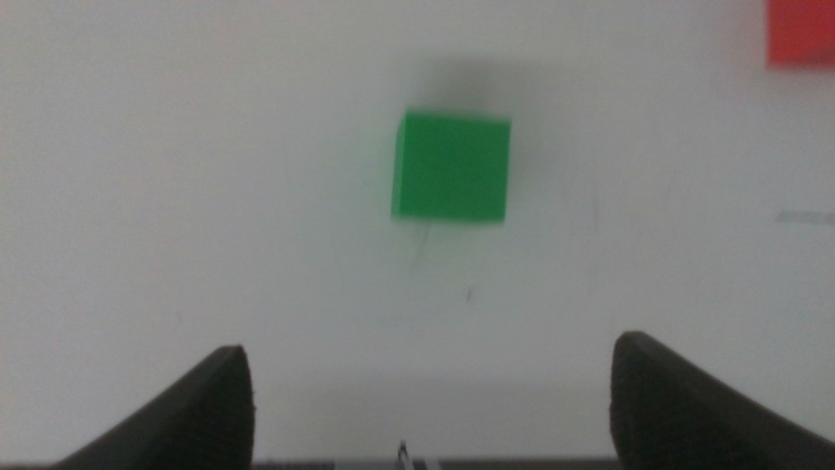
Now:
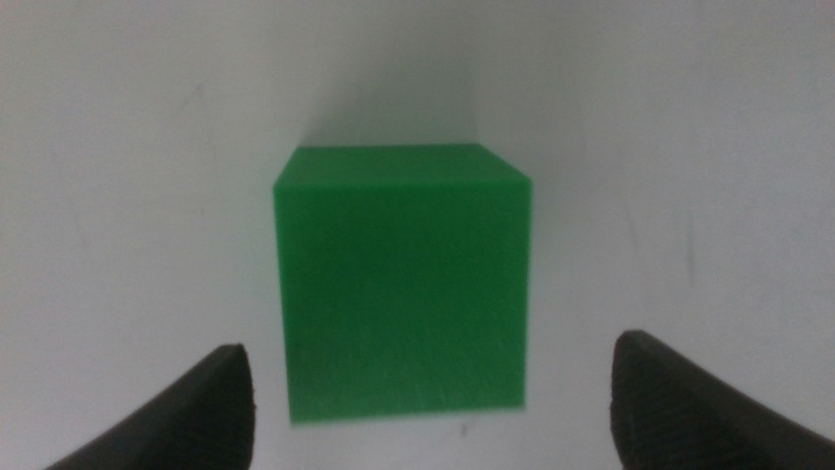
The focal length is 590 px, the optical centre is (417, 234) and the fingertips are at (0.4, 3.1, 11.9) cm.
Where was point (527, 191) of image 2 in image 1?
[509, 129]
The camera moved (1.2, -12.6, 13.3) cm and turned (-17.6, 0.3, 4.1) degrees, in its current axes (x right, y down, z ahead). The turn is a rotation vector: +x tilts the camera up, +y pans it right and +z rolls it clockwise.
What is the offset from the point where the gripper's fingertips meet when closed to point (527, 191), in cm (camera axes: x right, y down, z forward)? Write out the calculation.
Match in image 1: (509, 129)
Lens distortion: small
With the camera's turn undone = (509, 129) rotated by (17.6, -0.3, -4.1) degrees = (500, -83)
Shift in y = -83 − 191 = -274 px
Pixels from centre = -83 − 234 = -317 px
Depth = (focal length × move down − pixels from centre × move ahead) / shift = (590 × (-12.6) − (-317) × 13.3) / (-274) = (-7434 − (-4216.1)) / (-274) = -3217.9 / (-274) = 11.7 cm
Right of the camera = (x − centre x) × depth / focal length = (527 − 417) × 11.7 / 590 = 2.2 cm
Down from the camera = (y − centre y) × depth / focal length = (191 − 234) × 11.7 / 590 = -0.9 cm
From the fingertips = (right, down, depth) − fingertips = (2.2, -0.9, 11.7) − (0.4, 3.1, 11.9) = (1.8, -4.0, -0.2) cm
Would closing now pinch that exact spot? no
